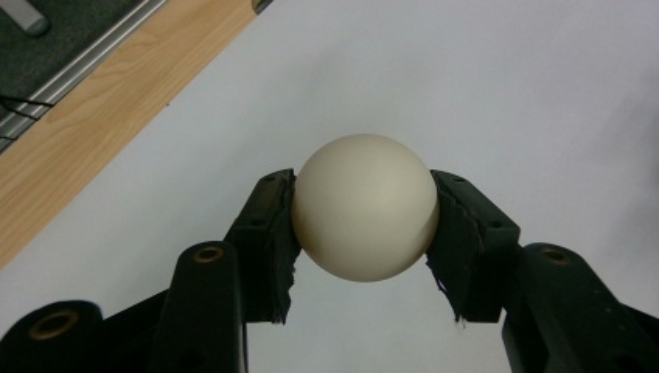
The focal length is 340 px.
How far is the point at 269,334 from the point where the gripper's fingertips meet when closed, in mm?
176

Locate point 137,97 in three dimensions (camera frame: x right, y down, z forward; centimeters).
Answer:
(-18.2, -8.5, 31.8)

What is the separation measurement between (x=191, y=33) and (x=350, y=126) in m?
0.190

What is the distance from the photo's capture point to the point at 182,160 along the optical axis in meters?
0.280

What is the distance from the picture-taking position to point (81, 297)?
0.833 ft

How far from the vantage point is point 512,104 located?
0.288 m

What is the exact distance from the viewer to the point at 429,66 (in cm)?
29.8

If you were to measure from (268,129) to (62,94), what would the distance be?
104.1 cm

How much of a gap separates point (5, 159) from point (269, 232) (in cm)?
36.3

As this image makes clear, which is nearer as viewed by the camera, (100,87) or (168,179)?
(168,179)

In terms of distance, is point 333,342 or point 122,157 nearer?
point 333,342

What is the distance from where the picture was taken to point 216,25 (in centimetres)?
33.4

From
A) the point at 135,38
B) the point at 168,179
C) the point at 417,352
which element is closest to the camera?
the point at 417,352

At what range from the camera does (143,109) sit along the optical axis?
31.5 centimetres

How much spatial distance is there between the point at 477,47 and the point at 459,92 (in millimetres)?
49

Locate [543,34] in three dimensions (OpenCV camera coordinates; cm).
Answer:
(19.4, -13.8, 30.4)

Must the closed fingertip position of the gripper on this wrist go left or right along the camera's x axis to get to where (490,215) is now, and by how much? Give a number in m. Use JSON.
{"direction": "right", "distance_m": 0.028}

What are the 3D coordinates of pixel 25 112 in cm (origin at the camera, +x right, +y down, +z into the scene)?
(-88.7, -21.7, 97.8)

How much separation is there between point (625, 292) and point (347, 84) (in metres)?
0.271

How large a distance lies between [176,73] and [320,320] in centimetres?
26.2

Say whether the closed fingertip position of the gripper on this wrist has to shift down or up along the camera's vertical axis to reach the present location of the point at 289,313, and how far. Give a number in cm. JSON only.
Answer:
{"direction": "down", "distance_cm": 8.6}

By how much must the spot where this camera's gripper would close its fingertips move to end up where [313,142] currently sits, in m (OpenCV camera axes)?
(-0.023, -0.045, 0.169)

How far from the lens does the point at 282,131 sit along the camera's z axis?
0.285 m

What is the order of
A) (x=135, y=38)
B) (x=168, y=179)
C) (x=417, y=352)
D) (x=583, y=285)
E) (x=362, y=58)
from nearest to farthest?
(x=583, y=285), (x=417, y=352), (x=168, y=179), (x=362, y=58), (x=135, y=38)

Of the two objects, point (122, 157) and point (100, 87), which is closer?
point (122, 157)

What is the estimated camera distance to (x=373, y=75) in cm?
29.6

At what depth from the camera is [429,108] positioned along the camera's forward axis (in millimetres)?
288
